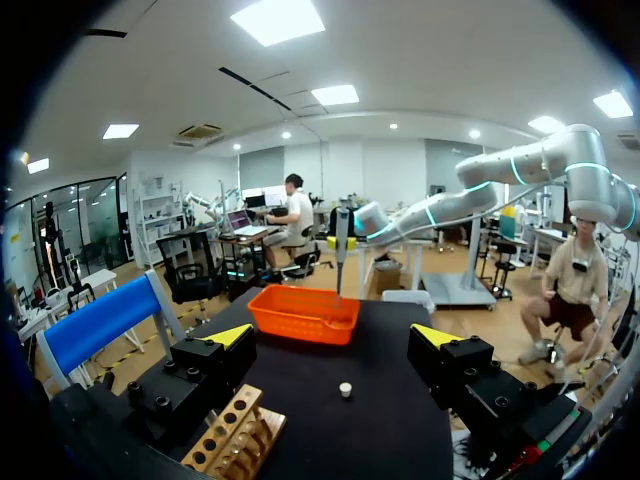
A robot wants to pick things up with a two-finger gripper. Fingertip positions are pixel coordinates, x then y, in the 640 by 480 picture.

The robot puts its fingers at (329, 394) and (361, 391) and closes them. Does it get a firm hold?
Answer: Yes

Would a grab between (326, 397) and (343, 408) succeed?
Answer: No

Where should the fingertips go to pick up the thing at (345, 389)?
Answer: [[335, 393], [355, 392]]

